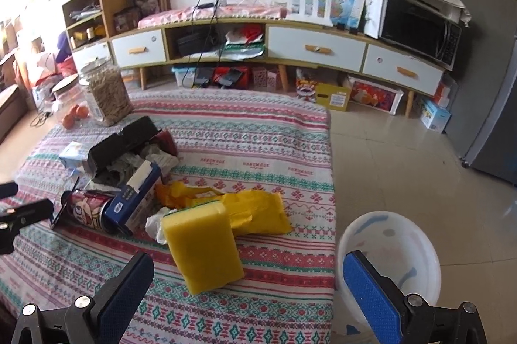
Is the white bin nearer to the camera than the yellow sponge, or the other way round?
[A] the white bin
[B] the yellow sponge
Answer: B
Before I do anything, I need to know how wide the yellow sponge is.
[A] 0.027 m
[B] 0.006 m
[C] 0.057 m
[D] 0.013 m
Answer: C
the depth at the low cabinet?
[A] 0.189 m
[B] 0.894 m
[C] 1.945 m
[D] 0.411 m
Answer: B
